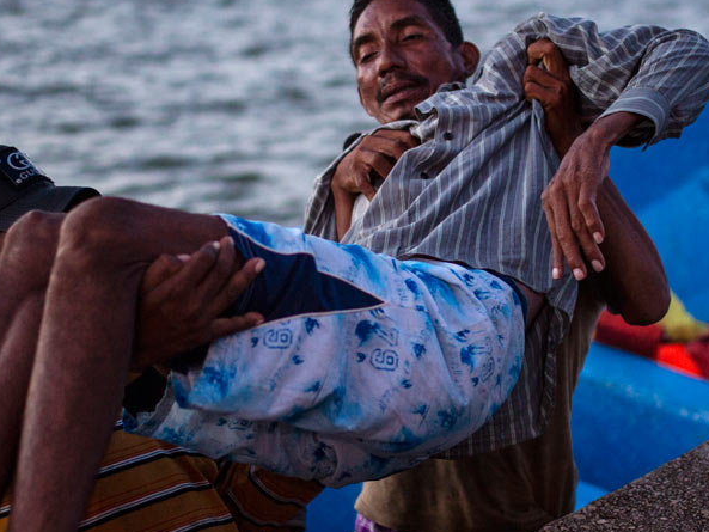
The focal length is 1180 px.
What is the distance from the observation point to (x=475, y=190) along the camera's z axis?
242cm

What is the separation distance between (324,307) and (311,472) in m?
0.32

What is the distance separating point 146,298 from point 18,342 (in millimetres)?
185

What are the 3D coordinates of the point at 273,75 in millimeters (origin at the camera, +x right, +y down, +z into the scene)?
(-1081, -2557, 16200)

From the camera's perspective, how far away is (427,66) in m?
3.04

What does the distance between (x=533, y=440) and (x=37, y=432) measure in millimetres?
1210

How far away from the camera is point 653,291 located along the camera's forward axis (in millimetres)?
2394

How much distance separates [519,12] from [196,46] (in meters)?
8.00

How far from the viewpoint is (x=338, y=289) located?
1895 mm

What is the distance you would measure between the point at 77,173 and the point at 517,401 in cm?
859

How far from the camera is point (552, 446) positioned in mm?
2515

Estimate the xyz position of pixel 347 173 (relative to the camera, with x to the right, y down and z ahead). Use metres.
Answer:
(-0.01, -0.21, 2.69)

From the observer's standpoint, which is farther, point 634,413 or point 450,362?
point 634,413

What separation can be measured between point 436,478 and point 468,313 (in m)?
0.59

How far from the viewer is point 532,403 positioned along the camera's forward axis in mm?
2294

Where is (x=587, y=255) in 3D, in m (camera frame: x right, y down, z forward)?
(0.44, -0.02, 2.19)

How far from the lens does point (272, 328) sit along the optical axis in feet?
5.97

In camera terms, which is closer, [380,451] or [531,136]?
[380,451]

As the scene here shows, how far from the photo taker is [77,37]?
71.2ft

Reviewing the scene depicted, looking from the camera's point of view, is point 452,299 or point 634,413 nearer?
point 452,299

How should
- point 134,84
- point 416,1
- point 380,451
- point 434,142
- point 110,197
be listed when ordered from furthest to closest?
point 134,84 > point 416,1 > point 434,142 > point 380,451 > point 110,197

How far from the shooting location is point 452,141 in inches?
100

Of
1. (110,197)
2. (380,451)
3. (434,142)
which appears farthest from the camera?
(434,142)
